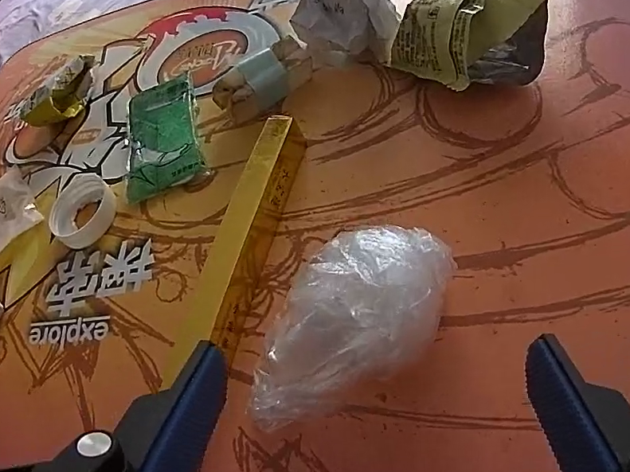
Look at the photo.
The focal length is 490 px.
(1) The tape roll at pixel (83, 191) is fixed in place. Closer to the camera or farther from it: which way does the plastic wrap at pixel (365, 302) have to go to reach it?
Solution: farther
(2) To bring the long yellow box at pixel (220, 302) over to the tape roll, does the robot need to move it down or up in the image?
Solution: up
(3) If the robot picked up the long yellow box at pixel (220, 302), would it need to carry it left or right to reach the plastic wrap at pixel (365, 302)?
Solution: right
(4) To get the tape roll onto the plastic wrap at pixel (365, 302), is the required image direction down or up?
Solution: down
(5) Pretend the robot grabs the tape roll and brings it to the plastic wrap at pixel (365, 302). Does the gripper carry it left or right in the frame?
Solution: right
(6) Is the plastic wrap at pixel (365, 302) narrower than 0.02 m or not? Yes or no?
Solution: no
